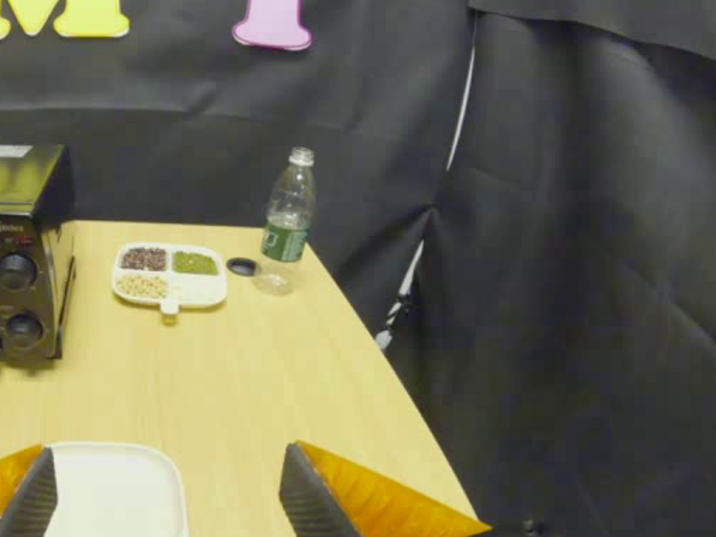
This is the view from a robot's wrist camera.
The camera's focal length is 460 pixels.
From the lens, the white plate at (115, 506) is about 27 cm away.
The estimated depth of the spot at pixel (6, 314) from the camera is 33 cm.
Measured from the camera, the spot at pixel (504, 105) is 89 cm away.
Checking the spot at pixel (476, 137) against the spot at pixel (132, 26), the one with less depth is the spot at pixel (132, 26).
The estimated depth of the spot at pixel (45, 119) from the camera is 67 cm.
